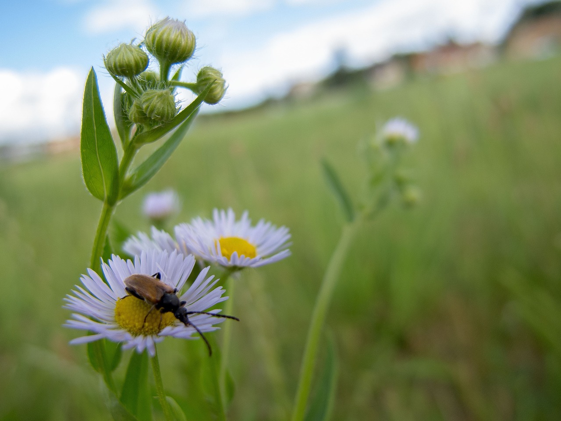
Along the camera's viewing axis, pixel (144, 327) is 6.3 centimetres out.
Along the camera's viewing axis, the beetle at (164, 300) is 6.2 centimetres out.
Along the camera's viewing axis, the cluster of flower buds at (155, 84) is 7.1 centimetres out.
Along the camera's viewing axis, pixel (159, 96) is 6.2 centimetres out.
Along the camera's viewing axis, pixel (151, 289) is 6.1 centimetres out.
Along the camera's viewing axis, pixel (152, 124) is 6.4 centimetres out.
